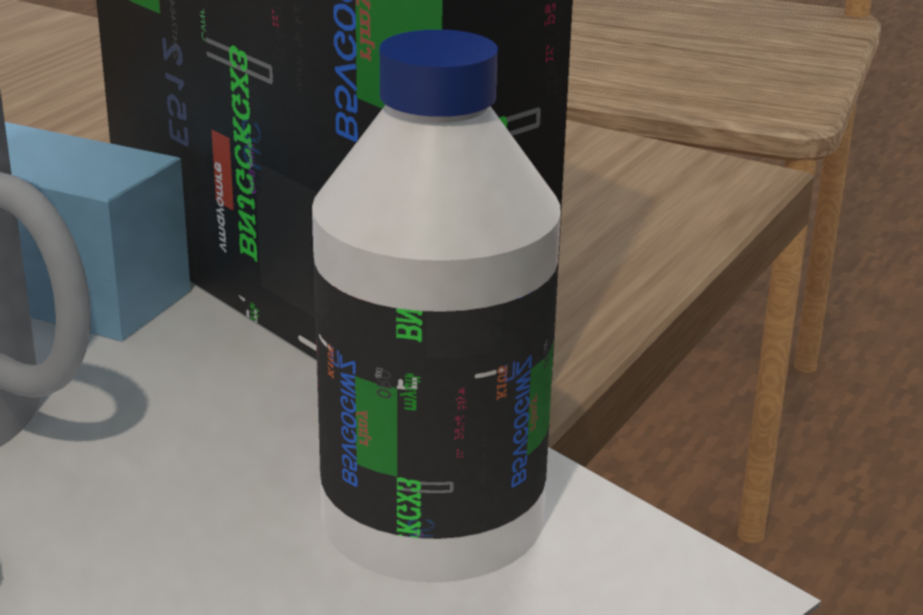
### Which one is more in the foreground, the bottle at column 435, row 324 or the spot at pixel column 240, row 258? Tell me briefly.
The bottle at column 435, row 324 sits closer.

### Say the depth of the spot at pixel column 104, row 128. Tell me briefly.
About 72.7 centimetres.

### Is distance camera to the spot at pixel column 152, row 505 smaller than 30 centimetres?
no

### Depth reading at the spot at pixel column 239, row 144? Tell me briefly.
52.2 centimetres or so.

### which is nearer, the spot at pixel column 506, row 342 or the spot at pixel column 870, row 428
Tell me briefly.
The spot at pixel column 506, row 342 is nearer the lens.

